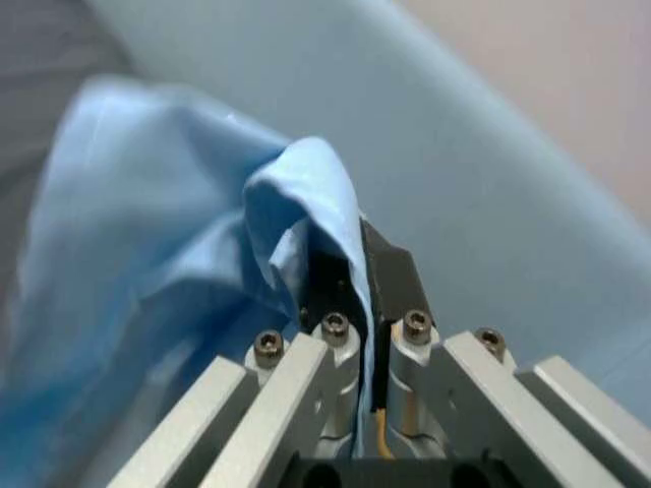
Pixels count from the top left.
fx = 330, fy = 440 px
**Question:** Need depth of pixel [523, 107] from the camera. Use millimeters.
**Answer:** approx. 560 mm

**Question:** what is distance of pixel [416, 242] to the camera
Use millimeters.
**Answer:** approx. 548 mm

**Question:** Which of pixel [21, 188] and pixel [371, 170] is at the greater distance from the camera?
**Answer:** pixel [371, 170]

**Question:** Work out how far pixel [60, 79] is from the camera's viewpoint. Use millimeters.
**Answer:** approx. 551 mm

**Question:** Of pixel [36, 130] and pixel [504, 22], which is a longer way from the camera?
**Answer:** pixel [504, 22]

